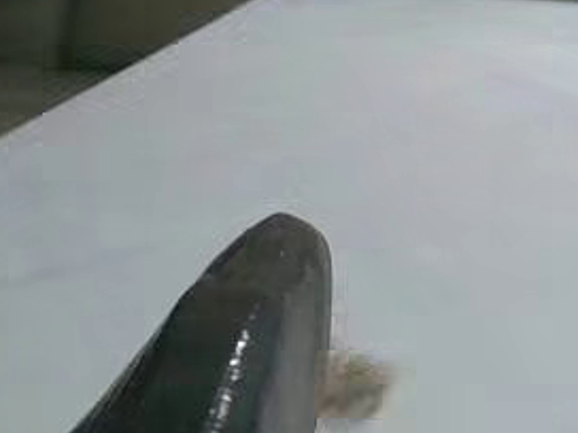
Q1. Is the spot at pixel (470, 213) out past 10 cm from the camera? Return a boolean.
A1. True

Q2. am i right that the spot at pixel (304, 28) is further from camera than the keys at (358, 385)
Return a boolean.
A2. True

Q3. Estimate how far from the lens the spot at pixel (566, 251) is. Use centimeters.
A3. 32.1 cm

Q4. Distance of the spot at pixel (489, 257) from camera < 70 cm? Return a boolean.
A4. True

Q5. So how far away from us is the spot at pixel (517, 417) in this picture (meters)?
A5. 0.226 m

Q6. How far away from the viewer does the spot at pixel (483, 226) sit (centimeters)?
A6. 34.3 cm

